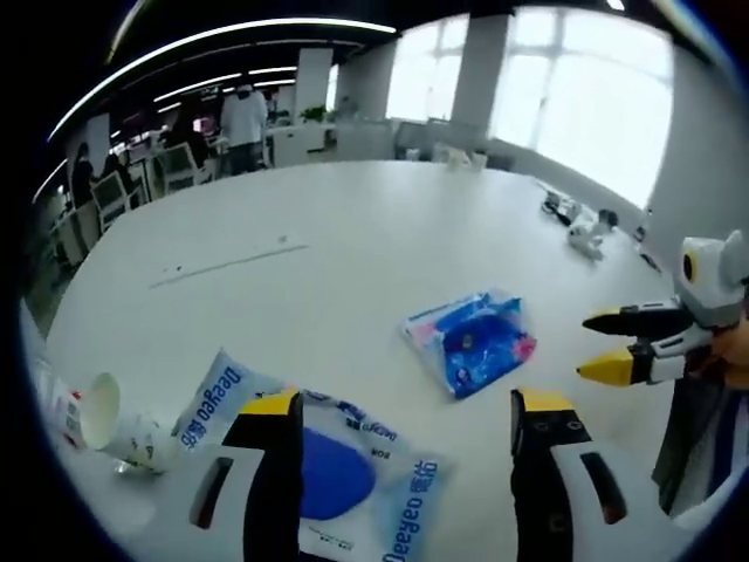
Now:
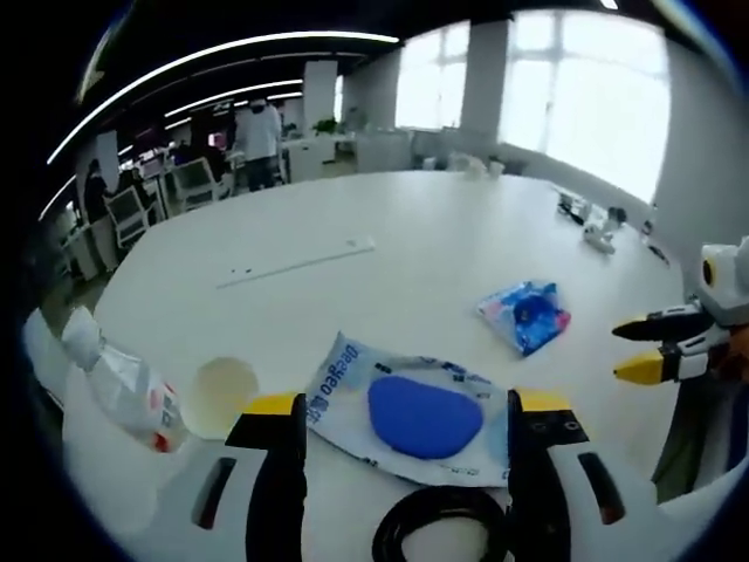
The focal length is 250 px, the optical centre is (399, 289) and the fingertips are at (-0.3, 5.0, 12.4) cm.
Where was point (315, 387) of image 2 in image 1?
[191, 411]
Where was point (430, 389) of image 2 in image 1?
[313, 435]
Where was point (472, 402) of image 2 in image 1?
[362, 460]
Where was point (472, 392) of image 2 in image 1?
[366, 447]
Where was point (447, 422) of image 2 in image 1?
[329, 478]
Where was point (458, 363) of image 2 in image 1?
[357, 405]
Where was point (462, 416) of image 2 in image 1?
[348, 475]
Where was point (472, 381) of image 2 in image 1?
[370, 431]
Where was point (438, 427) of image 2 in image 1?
[318, 483]
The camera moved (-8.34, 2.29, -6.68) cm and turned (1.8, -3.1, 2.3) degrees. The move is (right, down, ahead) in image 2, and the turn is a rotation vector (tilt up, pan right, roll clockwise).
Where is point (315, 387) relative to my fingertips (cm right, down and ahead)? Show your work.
Match in image 1: (191, 411)
Lens distortion: too large to triangulate
Estimated depth ≈ 20.5 cm
Right of the camera ≈ -7.7 cm
Down from the camera ≈ 8.9 cm
From the fingertips = (right, down, depth) − fingertips = (-7.7, 8.9, 20.5) − (-0.3, 5.0, 12.4) = (-7.4, 3.9, 8.1) cm
Between the fingers? no
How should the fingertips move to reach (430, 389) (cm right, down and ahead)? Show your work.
Match in image 1: (313, 435)
Lens distortion: too large to triangulate
Estimated depth ≈ 22.5 cm
Right of the camera ≈ 2.9 cm
Down from the camera ≈ 9.6 cm
From the fingertips = (right, down, depth) − fingertips = (2.9, 9.6, 22.5) − (-0.3, 5.0, 12.4) = (3.2, 4.6, 10.1) cm
Between the fingers? no
